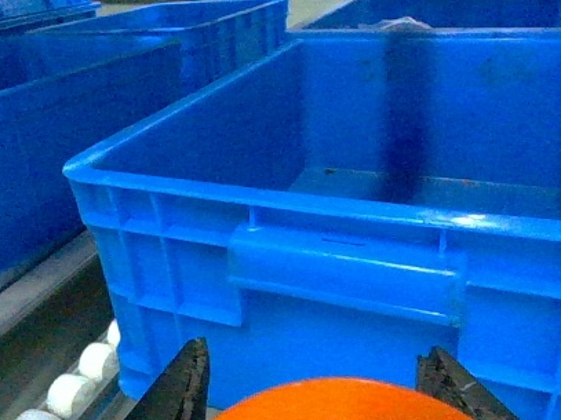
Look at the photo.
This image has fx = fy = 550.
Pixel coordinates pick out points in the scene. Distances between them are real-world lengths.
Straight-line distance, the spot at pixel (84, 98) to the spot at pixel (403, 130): 367 millimetres.
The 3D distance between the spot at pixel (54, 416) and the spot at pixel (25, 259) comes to 218 millimetres.
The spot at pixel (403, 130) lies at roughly 661 millimetres from the camera.
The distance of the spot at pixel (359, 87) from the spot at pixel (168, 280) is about 423 millimetres.
